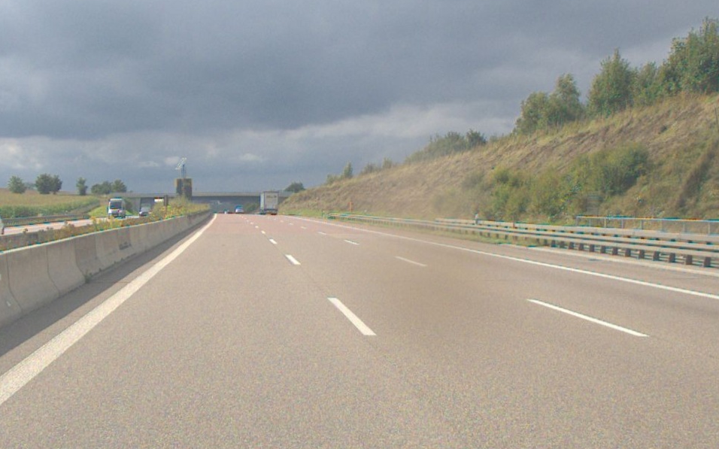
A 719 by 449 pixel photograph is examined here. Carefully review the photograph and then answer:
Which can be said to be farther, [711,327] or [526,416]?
[711,327]

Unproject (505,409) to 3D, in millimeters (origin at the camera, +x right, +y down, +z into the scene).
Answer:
(1125, 1365, 9525)

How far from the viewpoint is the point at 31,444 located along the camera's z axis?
7.62 m

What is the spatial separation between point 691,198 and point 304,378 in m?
46.8

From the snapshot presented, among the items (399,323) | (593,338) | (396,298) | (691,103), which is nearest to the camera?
(593,338)

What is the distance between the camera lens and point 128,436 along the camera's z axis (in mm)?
8059

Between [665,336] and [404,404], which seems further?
[665,336]

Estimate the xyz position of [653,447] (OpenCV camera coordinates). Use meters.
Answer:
(1.94, 1.40, 8.18)

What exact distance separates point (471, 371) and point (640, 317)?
7.05 meters

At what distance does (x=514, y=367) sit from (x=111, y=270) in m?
16.7

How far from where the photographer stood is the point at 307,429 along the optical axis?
8.50 meters

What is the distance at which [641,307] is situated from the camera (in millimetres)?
20085

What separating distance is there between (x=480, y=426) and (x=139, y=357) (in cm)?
455

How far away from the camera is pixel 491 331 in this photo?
15.6 m

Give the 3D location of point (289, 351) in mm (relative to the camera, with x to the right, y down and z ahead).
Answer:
(-750, 1298, 13016)

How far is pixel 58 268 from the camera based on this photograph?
20499mm

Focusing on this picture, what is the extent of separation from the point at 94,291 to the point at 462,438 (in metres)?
14.0

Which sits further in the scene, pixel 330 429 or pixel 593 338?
pixel 593 338

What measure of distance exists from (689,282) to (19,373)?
1925 centimetres

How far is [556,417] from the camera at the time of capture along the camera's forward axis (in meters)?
9.29

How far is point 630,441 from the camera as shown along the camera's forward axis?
8349mm

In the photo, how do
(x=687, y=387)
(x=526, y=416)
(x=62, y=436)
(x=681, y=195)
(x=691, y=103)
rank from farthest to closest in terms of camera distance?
1. (x=691, y=103)
2. (x=681, y=195)
3. (x=687, y=387)
4. (x=526, y=416)
5. (x=62, y=436)

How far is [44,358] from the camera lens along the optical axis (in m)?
11.9
